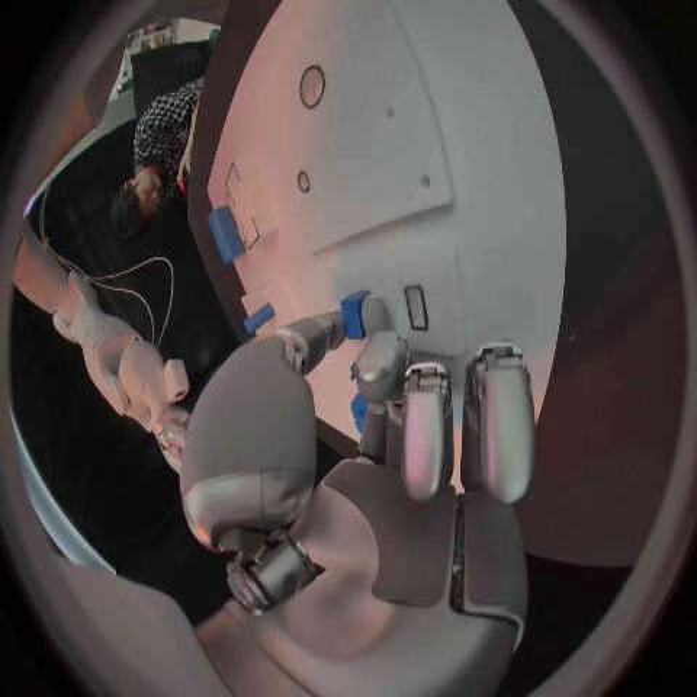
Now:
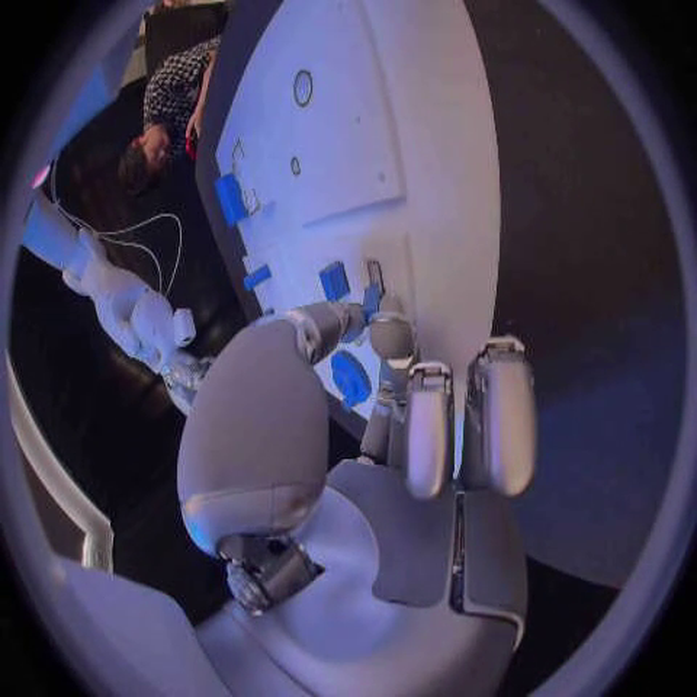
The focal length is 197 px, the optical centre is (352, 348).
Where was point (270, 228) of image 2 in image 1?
[273, 262]
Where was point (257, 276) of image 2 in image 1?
[259, 317]
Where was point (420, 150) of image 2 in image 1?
[470, 146]
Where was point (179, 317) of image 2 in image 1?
[170, 369]
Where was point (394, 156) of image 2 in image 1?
[440, 153]
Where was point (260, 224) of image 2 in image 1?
[261, 257]
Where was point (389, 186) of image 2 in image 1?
[437, 191]
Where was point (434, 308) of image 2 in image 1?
[490, 334]
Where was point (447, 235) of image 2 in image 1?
[507, 247]
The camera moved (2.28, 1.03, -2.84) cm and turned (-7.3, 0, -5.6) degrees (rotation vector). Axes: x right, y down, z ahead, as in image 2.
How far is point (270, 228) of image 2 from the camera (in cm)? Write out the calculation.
Match in image 1: (273, 262)
Lens distortion: too large to triangulate
Depth ≈ 21.0 cm
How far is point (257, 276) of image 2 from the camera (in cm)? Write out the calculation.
Match in image 1: (259, 317)
Lens distortion: too large to triangulate
Depth ≈ 23.6 cm
